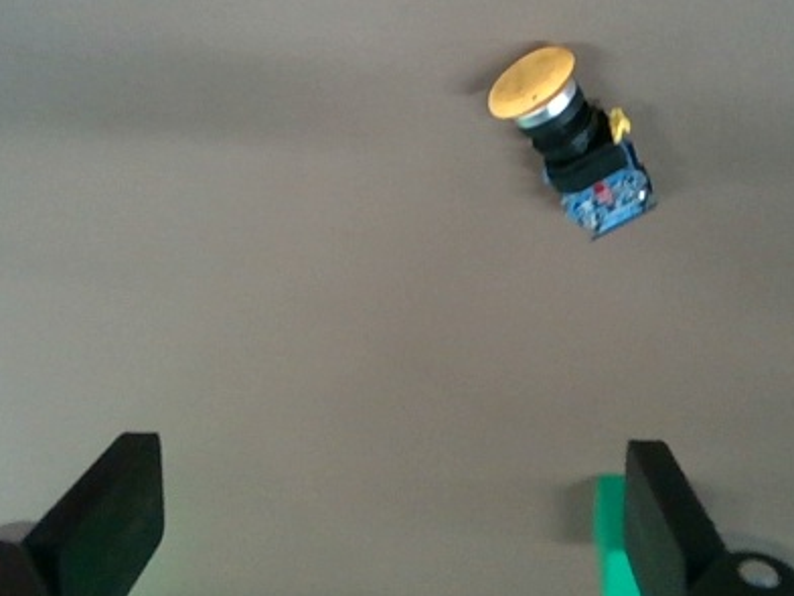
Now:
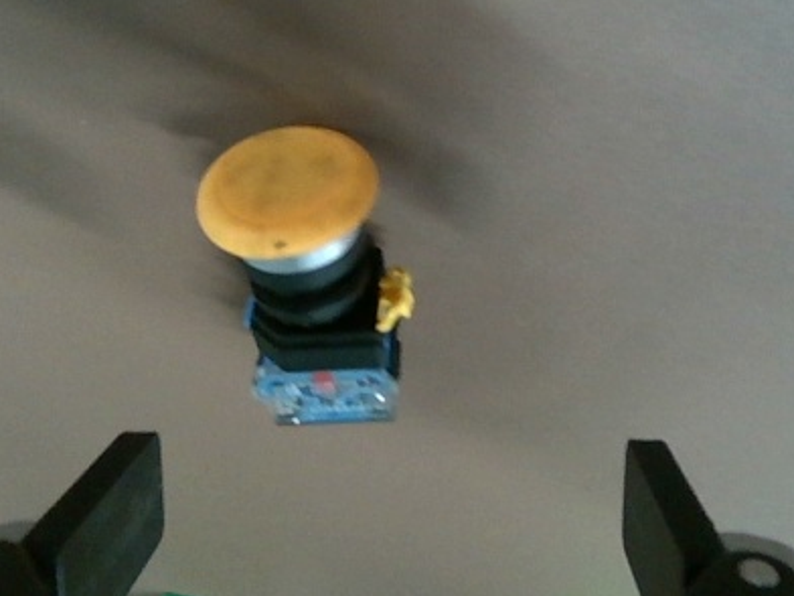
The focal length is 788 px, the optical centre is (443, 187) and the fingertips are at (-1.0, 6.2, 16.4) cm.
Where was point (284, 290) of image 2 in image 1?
[550, 134]
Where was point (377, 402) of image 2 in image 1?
[640, 194]
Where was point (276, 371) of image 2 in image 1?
[572, 195]
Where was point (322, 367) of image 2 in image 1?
[595, 179]
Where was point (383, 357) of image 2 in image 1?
[626, 156]
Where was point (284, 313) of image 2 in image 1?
[558, 151]
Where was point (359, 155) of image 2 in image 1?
[561, 51]
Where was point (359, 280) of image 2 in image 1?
[590, 112]
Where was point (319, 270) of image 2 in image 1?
[563, 112]
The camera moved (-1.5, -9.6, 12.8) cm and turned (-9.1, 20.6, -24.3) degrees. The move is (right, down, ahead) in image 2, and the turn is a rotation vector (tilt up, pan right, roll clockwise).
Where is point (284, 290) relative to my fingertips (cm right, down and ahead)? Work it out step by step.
In image 1: (550, 134)
Lens distortion: small
With the camera's turn undone = (550, 134) rotated by (9.1, -20.6, 24.3) degrees = (311, -3)
Parallax in y = -3 − 290 = -293 px
Pixels from centre = -3 − 187 = -190 px
Depth = (focal length × move down − pixels from centre × move ahead) ÷ parallax = (788 × (-9.6) − (-190) × 12.8) ÷ (-293) = (-7564.8 − (-2432)) ÷ (-293) = -5132.8 ÷ (-293) = 17.5 cm
Right of the camera = (x − centre x) × depth ÷ focal length = (284 − 443) × 17.5 ÷ 788 = -3.5 cm
Down from the camera = (y − centre y) × depth ÷ focal length = (290 − 187) × 17.5 ÷ 788 = 2.3 cm
From the fingertips = (right, down, depth) − fingertips = (-3.5, 2.3, 17.5) − (-1.0, 6.2, 16.4) = (-2.5, -3.9, 1.1) cm
Between the fingers? no
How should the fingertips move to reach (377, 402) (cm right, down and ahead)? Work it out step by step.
In image 1: (640, 194)
Lens distortion: small
With the camera's turn undone = (640, 194) rotated by (9.1, -20.6, 24.3) degrees = (367, 92)
Parallax in y = 92 − 402 = -310 px
Pixels from centre = 92 − 187 = -95 px
Depth = (focal length × move down − pixels from centre × move ahead) ÷ parallax = (788 × (-9.6) − (-95) × 12.8) ÷ (-310) = (-7564.8 − (-1216)) ÷ (-310) = -6348.8 ÷ (-310) = 20.5 cm
Right of the camera = (x − centre x) × depth ÷ focal length = (377 − 443) × 20.5 ÷ 788 = -1.7 cm
Down from the camera = (y − centre y) × depth ÷ focal length = (402 − 187) × 20.5 ÷ 788 = 5.6 cm
From the fingertips = (right, down, depth) − fingertips = (-1.7, 5.6, 20.5) − (-1.0, 6.2, 16.4) = (-0.7, -0.6, 4.1) cm
Between the fingers? no
